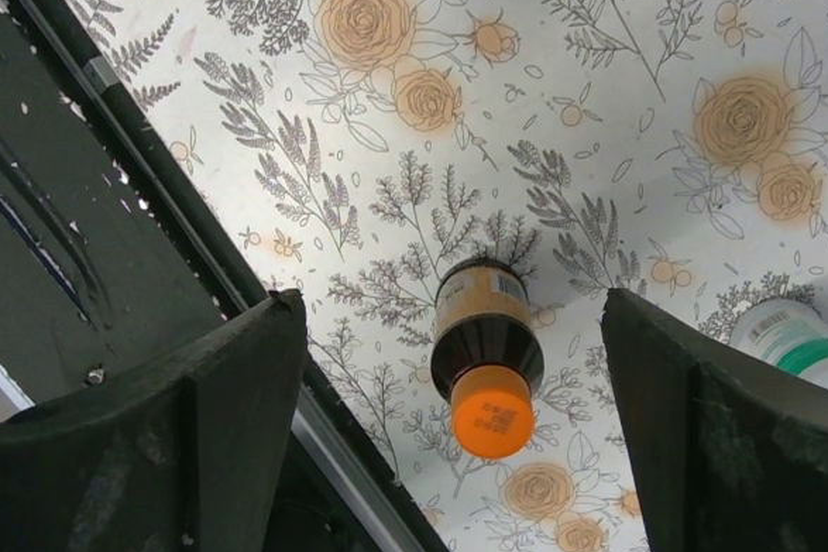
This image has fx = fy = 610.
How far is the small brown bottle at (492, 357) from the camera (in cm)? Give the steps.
Real span ~ 4.2 cm
Edges: (432, 357), (542, 357)
Apparent span = 542 - 432 = 110 px
Distance = focal length * real span / apparent span = 610 * 4.2 / 110 = 23.3 cm
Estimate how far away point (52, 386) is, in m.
0.310
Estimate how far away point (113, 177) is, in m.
0.280
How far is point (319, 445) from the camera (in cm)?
32.5
